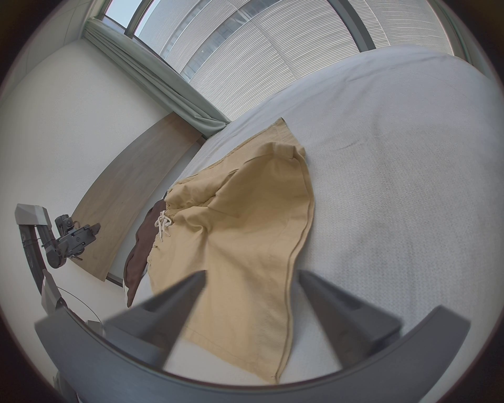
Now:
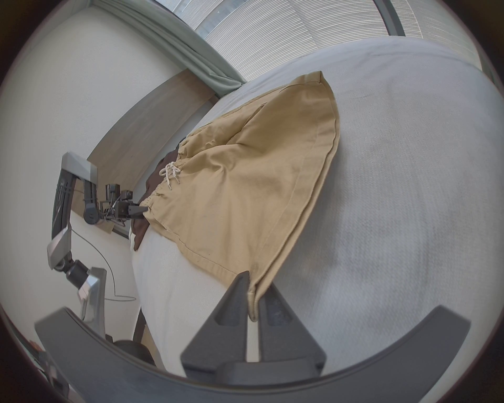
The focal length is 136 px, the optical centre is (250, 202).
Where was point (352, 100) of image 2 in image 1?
[333, 152]
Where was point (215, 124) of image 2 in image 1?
[190, 185]
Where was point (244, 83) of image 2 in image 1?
[228, 123]
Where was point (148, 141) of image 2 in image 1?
[138, 186]
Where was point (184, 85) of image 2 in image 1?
[171, 128]
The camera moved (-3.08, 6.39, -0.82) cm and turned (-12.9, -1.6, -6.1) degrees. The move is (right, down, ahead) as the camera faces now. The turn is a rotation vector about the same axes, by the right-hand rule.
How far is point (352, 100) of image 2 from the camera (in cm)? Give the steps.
In image 1: (333, 152)
Lens distortion: too large to triangulate
Estimated depth ≈ 13.5 cm
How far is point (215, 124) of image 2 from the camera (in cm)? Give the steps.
In image 1: (190, 185)
Lens distortion: too large to triangulate
Estimated depth ≈ 25.3 cm
